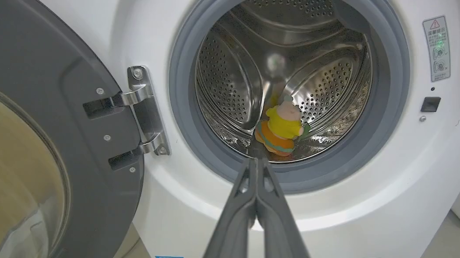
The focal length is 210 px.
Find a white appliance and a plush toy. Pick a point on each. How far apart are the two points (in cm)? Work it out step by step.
White appliance: pixel (399, 72), depth ~ 27.6 cm
Plush toy: pixel (278, 130), depth ~ 63.7 cm
Difference in the image plane ~ 13.4 cm
Depth difference = 63.7 - 27.6 = 36.1 cm
Straight-line distance = sqrt(difference in the image plane**2 + depth difference**2) = sqrt(13.4**2 + 36.1**2) = 38.5 cm
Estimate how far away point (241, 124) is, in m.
0.739
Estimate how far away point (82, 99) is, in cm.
23.7
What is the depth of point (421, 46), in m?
0.262
